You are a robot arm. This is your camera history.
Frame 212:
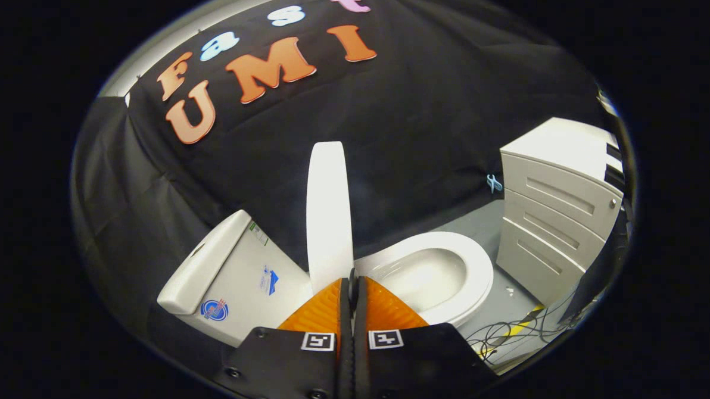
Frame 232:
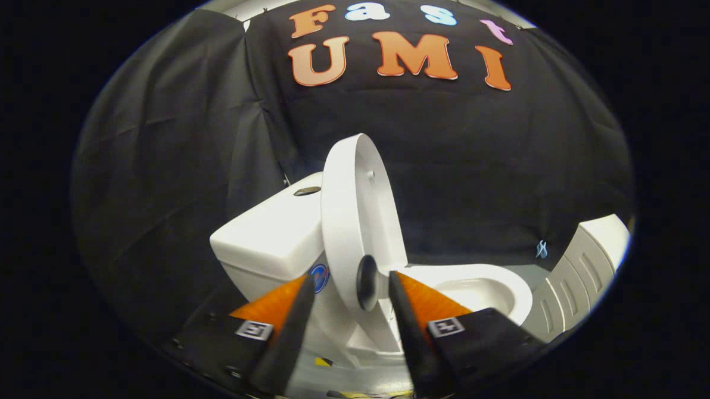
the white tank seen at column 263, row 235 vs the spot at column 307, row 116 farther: the spot at column 307, row 116
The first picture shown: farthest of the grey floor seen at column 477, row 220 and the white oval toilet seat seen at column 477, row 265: the grey floor
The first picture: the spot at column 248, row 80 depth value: 68.7 centimetres
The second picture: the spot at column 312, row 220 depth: 24.9 centimetres
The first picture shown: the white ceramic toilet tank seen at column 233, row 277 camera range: 30.0 centimetres
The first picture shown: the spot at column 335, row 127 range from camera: 89.8 centimetres
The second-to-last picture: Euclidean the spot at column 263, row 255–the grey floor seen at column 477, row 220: 122.4 centimetres
